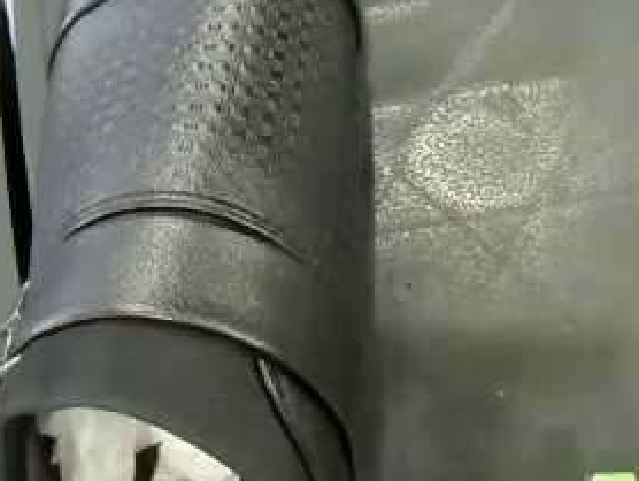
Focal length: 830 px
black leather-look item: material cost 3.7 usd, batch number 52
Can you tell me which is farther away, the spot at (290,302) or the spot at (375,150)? The spot at (375,150).
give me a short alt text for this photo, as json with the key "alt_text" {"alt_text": "close-up of a black leather-look item with a textured patch, on a shiny grey surface"}
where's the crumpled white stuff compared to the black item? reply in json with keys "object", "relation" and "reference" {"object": "crumpled white stuff", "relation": "in", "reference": "opening of the black item"}
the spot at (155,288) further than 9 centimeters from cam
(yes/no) Yes.
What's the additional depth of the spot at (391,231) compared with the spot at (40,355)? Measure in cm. 9.1 centimeters.
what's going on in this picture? a black, leathery item that looks like a shoe, with white stuffing in its opening, is lying on a grey surface with a bright patch of glare.
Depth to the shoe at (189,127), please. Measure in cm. 16.4 centimeters.
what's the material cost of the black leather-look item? the material cost is 3.7 usd.
